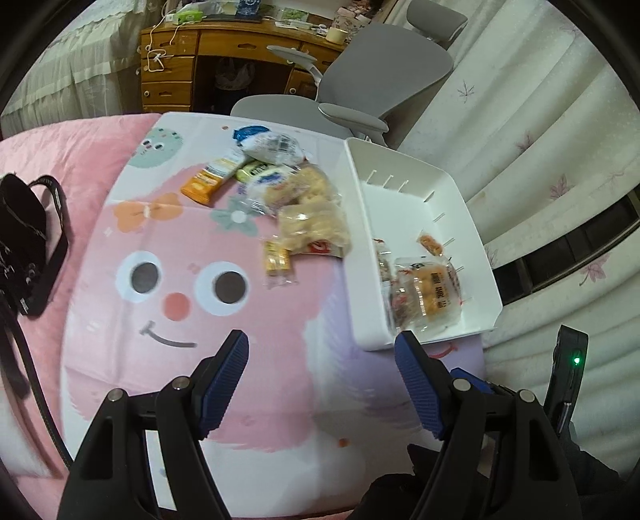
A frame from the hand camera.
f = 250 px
what depth is pixel (225, 118) at 40.4 centimeters
Of the two, pixel (395, 97) and pixel (241, 278), which one is farther back? Pixel (395, 97)
Estimate depth: pixel (279, 369). 25.8 centimeters
Check which of pixel (496, 404) and pixel (437, 267) is farther from the camera. Pixel (437, 267)
